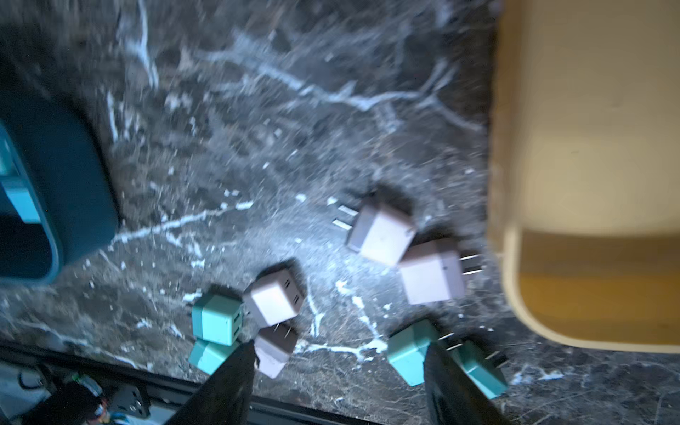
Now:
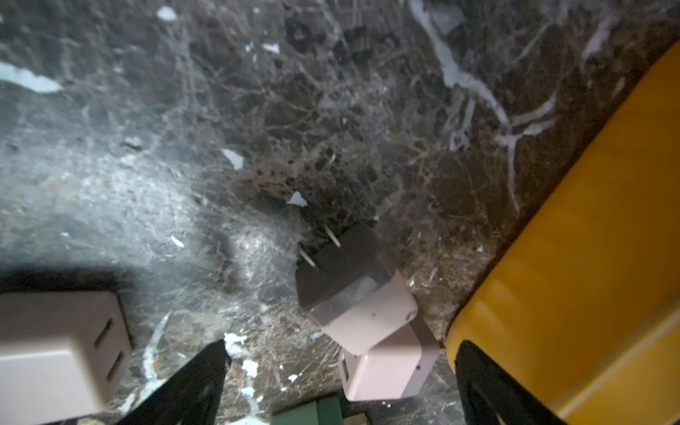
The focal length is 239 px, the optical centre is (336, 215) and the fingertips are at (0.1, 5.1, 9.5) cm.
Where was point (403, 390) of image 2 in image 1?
[447, 289]
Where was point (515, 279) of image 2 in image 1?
[495, 177]
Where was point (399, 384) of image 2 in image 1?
[440, 285]
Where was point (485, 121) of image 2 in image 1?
[402, 105]
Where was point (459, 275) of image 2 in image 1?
[466, 197]
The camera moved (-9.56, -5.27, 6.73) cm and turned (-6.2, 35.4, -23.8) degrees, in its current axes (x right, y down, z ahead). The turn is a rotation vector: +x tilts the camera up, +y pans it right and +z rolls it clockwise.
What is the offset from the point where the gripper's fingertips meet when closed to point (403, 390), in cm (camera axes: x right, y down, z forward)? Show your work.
In image 1: (447, 289)
Lens distortion: small
Corrected for the turn = (447, 289) rotated by (6.2, -35.4, 23.8) degrees = (264, 264)
Shift in x = 264 - 403 = -139 px
Pixels from centre = 264 - 336 = -72 px
Depth = (focal length × move right - pixels from centre × move ahead) / shift = (239 × (-9.56) - (-72) × 6.73) / (-139) = (-2284.84 - (-484.56)) / (-139) = -1800.28 / (-139) = 13.0 cm
Right of the camera ≈ 3.6 cm
Down from the camera ≈ 8.9 cm
From the fingertips = (right, down, depth) - fingertips = (3.6, 8.9, 13.0) - (0.1, 5.1, 9.5) = (3.5, 3.8, 3.5) cm
Between the fingers? no
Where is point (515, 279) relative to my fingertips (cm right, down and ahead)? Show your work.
In image 1: (495, 177)
Lens distortion: small
Corrected for the turn = (495, 177) rotated by (6.2, -35.4, 23.8) degrees = (339, 188)
Shift in x = 339 - 515 = -176 px
Pixels from centre = 339 - 336 = 3 px
Depth = (focal length × move right - pixels from centre × move ahead) / shift = (239 × (-9.56) - 3 × 6.73) / (-176) = (-2284.84 - 20.19) / (-176) = -2305.03 / (-176) = 13.1 cm
Right of the camera ≈ 9.9 cm
Down from the camera ≈ 3.3 cm
From the fingertips = (right, down, depth) - fingertips = (9.9, 3.3, 13.1) - (0.1, 5.1, 9.5) = (9.8, -1.8, 3.6) cm
Between the fingers? no
